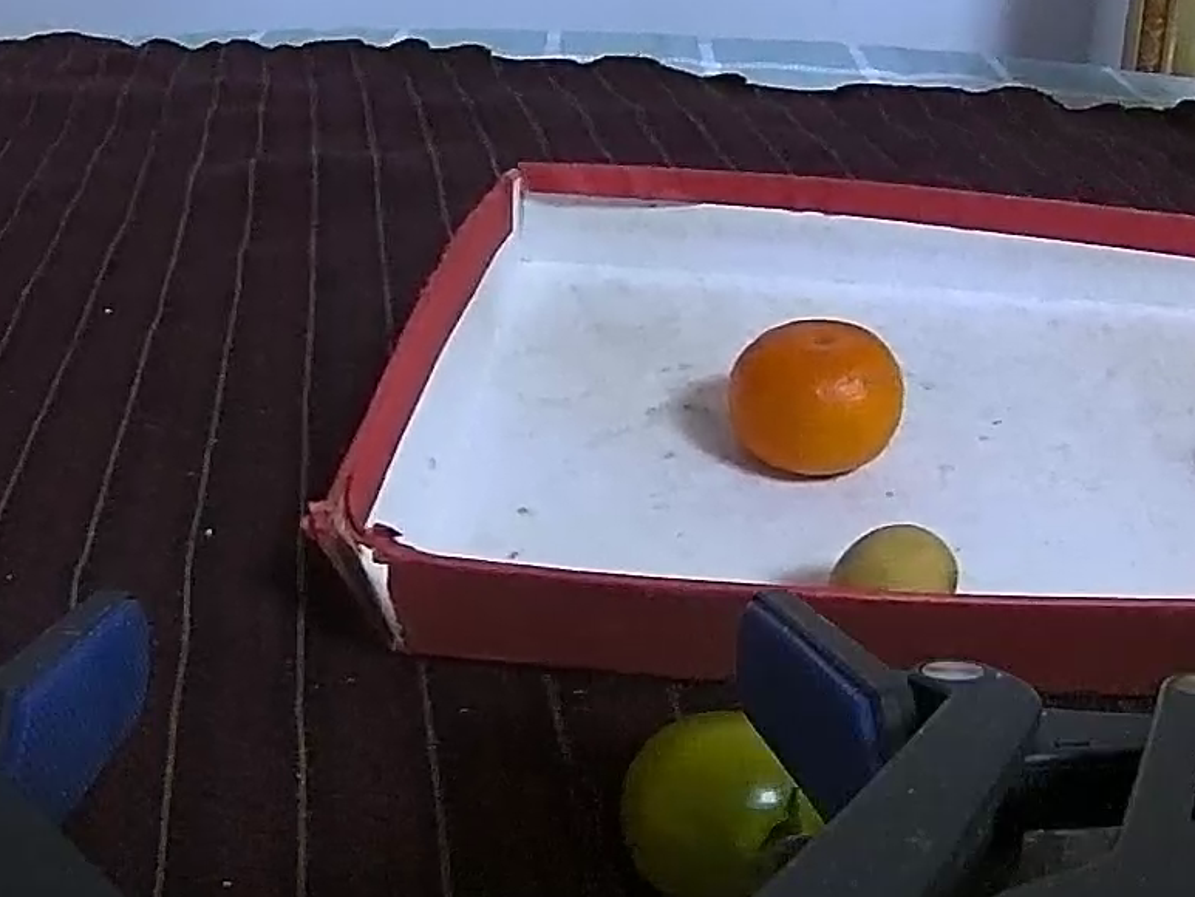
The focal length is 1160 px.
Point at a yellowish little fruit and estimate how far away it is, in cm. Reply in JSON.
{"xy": [891, 560], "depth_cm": 21.2}
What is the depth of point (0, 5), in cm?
104.4
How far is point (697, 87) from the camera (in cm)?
55.8
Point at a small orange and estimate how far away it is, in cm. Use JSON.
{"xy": [815, 398], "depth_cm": 26.7}
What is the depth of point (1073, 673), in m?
0.198
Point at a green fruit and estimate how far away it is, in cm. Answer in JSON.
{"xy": [711, 812], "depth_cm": 16.4}
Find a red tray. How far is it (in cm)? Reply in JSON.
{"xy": [611, 620], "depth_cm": 21.0}
